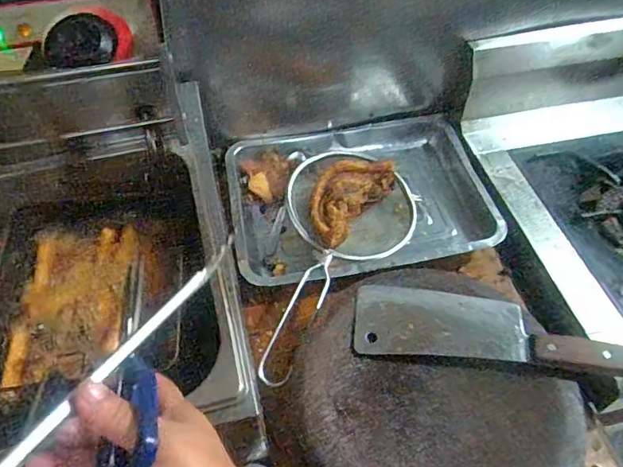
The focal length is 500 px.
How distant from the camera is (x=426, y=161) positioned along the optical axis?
777 millimetres

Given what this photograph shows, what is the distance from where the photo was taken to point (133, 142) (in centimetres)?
54.4

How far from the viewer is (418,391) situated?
0.501 meters

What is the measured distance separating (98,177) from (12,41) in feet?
0.521

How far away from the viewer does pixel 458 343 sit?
0.521m

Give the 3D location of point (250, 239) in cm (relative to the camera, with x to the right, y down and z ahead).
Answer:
(-8.2, 0.8, 66.6)

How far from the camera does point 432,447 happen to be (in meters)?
0.481

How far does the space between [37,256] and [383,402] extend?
1.324 ft

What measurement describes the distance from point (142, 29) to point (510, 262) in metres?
0.517

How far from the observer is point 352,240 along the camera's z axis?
666 millimetres

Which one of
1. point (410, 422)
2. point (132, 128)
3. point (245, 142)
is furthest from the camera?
point (245, 142)

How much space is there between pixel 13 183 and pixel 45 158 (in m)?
0.042

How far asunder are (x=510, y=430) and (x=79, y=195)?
20.31 inches

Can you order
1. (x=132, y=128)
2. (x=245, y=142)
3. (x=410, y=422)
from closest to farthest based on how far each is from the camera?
1. (x=410, y=422)
2. (x=132, y=128)
3. (x=245, y=142)

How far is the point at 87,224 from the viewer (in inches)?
22.16

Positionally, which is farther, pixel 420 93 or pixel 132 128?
pixel 420 93

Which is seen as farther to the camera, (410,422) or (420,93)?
(420,93)

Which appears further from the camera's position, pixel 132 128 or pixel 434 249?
pixel 434 249

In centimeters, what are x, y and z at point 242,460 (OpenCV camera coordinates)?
(-6.6, 21.6, 47.6)

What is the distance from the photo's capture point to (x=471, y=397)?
502 millimetres

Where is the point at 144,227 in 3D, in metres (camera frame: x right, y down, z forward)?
(-0.190, -0.006, 0.568)

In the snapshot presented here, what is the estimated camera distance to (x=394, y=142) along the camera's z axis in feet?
2.675

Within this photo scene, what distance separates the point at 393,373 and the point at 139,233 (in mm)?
319
